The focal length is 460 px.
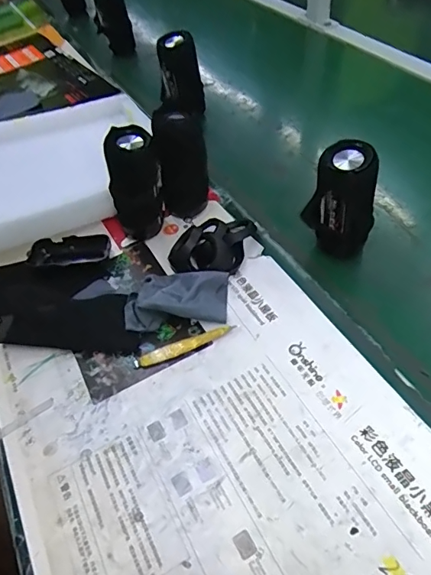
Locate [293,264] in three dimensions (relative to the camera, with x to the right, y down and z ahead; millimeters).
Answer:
(100, -30, 583)

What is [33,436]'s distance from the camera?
0.473 meters

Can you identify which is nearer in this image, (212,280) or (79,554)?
(79,554)

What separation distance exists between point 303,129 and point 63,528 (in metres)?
1.223

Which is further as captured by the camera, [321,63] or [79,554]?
[321,63]

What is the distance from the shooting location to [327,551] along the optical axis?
1.239ft

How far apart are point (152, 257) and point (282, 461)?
316 mm

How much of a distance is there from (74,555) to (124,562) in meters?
0.046

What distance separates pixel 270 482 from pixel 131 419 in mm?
154

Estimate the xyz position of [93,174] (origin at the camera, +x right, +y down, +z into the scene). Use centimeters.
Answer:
(-27.3, -25.3, 102.6)

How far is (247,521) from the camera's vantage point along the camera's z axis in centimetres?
39.9

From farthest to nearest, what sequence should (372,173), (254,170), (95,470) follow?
1. (254,170)
2. (372,173)
3. (95,470)

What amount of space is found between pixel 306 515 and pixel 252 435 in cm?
8.6

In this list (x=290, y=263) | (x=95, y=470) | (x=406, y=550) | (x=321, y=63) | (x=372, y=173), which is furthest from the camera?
(x=321, y=63)

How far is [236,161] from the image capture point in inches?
43.16

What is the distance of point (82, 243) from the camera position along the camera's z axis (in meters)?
0.637

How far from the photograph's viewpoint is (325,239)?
1.948 ft

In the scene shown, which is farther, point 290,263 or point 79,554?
point 290,263

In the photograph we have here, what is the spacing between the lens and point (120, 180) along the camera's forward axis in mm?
601

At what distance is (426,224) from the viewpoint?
2.096ft

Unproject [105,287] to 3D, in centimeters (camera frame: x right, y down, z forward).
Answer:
(-14.3, 0.0, 59.4)

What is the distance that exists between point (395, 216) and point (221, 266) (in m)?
0.269

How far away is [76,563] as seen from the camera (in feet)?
1.286
